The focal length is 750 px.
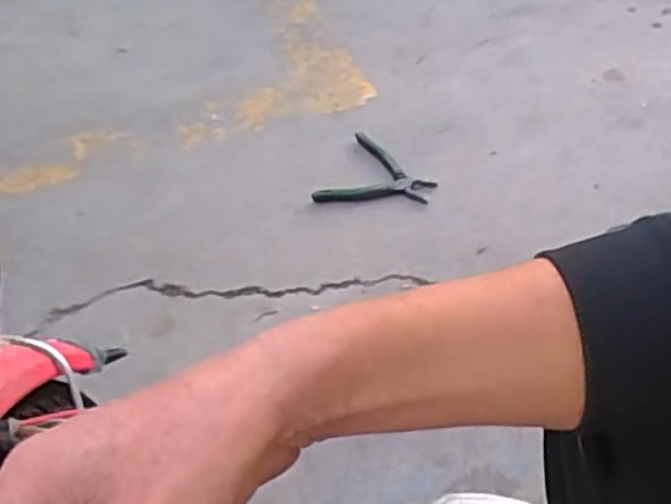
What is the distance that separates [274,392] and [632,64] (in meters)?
1.351

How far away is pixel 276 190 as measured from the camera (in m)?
1.173

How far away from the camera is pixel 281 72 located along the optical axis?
1355 millimetres

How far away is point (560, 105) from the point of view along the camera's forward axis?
1.310 metres

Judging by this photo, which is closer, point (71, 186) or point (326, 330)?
point (326, 330)

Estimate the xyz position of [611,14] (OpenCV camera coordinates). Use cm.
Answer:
(60.1, -51.7, 155.3)

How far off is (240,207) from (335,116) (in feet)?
0.841

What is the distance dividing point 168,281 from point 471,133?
55.6 centimetres

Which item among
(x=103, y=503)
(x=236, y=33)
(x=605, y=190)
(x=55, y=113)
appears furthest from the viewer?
(x=236, y=33)

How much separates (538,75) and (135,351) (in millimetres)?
866

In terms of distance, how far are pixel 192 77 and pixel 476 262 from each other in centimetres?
60.7

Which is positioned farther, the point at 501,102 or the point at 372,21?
the point at 372,21

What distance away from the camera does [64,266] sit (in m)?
1.064

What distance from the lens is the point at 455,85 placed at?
1.356 metres

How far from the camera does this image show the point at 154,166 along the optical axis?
3.897 ft

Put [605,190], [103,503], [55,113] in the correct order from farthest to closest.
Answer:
[55,113], [605,190], [103,503]

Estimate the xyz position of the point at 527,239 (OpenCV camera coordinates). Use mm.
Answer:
(289, -20, 1094)

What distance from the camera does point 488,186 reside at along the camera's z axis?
117.2cm

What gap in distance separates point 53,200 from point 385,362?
3.150 feet

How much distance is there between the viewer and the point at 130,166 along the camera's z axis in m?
1.182

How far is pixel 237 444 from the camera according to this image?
10.20 inches

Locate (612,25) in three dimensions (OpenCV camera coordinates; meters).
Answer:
(0.593, -0.485, 1.528)
